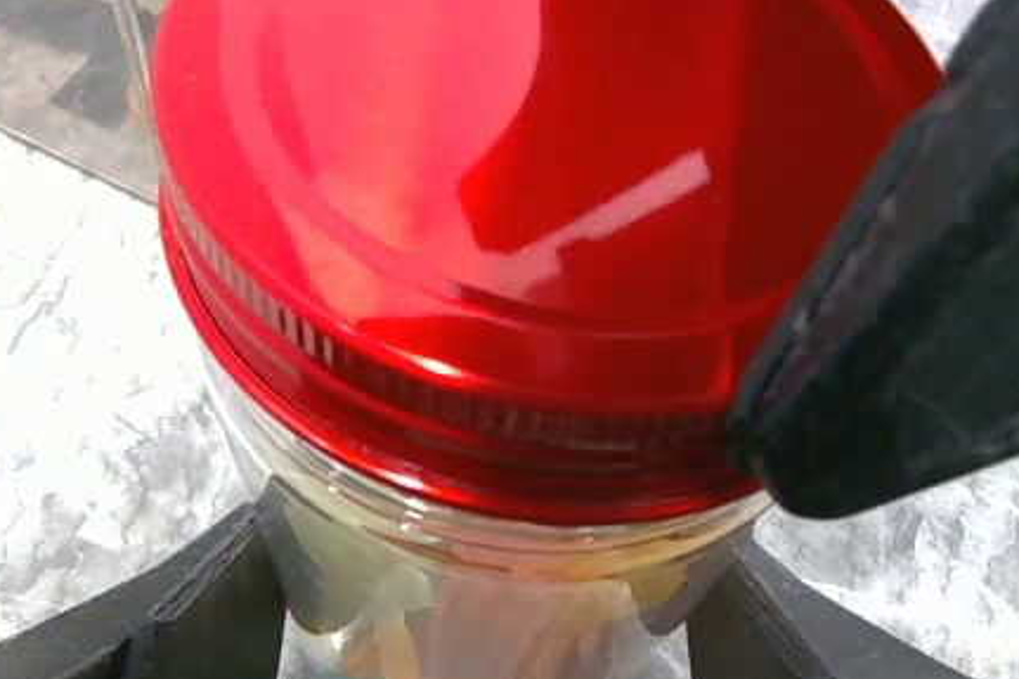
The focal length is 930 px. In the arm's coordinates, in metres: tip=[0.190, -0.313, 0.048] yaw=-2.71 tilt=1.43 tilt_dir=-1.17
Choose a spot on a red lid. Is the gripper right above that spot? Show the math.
Red lid: pixel (523, 121)
Where the gripper would land: (496, 527)
Gap right in the picture ≈ -0.011 m (measured in the arm's xy plane; from this camera angle, the point appears right of the landing spot)
Gap up in the picture ≈ -0.010 m (measured in the arm's xy plane; from this camera angle, the point appears above the landing spot)
Picture right, in the arm's axes = (cos(yaw), sin(yaw)) = (cos(-2.71), sin(-2.71)) = (-0.908, -0.418)
Picture up, in the arm's axes = (-sin(yaw), cos(yaw)) = (0.418, -0.908)
Move = gap right × picture right + gap up × picture up = -0.011 × (-0.908, -0.418) + (-0.010) × (0.418, -0.908) = (0.006, 0.014) m
Goal = tip + move = (0.190, -0.313) + (0.006, 0.014) = (0.196, -0.299) m
Length of the move = √(0.006² + 0.014²) = 0.015 m
Lined up (within 0.02 m)? 0.015 < 0.02, so yes
